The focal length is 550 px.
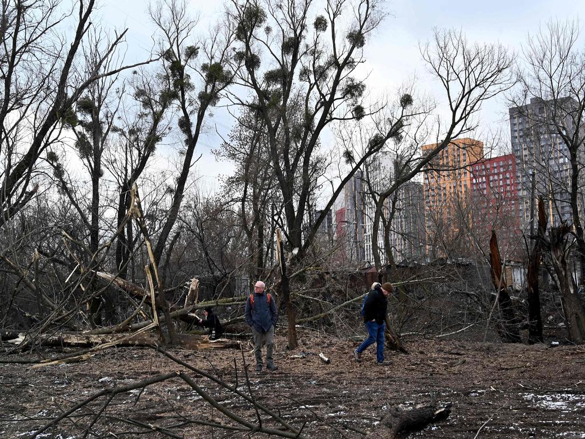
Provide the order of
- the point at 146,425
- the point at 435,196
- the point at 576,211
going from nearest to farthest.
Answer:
1. the point at 146,425
2. the point at 576,211
3. the point at 435,196

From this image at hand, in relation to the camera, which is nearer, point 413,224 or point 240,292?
point 240,292

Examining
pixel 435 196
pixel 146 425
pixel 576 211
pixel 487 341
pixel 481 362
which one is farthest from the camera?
pixel 435 196

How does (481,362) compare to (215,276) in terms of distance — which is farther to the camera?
(215,276)

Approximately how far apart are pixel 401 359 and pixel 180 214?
41.9 feet

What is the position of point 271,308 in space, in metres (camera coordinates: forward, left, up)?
(8.81, 0.35, -1.43)

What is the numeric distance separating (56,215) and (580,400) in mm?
14951

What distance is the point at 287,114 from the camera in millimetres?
19641

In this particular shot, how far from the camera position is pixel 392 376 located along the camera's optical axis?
7.80m

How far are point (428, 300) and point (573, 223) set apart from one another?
461 cm

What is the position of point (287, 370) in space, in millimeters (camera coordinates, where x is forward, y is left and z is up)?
(8578, 85, -2371)

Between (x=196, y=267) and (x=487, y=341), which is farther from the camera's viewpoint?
(x=196, y=267)

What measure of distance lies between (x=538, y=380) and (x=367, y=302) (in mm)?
2886

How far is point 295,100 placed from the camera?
20.3m

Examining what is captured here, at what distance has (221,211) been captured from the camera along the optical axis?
19.3m

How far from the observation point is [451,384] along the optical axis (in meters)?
6.92

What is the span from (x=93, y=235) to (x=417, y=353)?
10763mm

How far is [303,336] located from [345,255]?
24.0 feet

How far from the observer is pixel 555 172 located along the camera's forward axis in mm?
20016

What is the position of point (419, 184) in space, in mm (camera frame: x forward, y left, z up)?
(25516, -5933, 1613)

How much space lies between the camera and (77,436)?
466 centimetres

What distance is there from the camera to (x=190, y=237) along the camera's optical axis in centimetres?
2167

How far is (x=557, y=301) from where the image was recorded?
1767 cm
